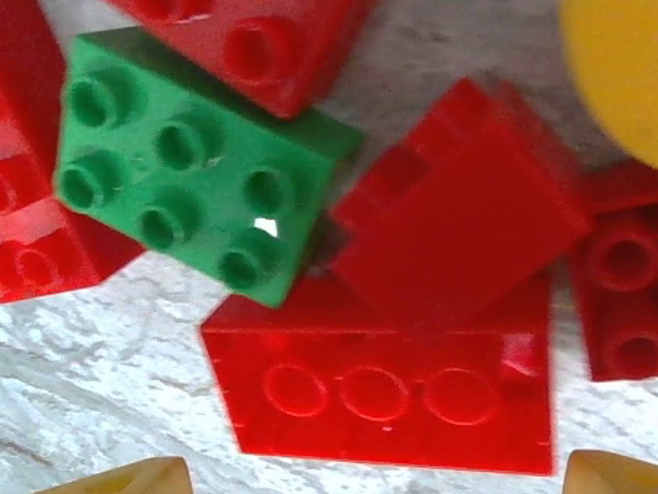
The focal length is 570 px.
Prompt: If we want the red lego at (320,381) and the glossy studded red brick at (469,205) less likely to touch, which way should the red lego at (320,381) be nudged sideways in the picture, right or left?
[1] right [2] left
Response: 2

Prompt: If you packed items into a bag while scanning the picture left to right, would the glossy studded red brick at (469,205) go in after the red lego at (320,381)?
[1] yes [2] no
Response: 1

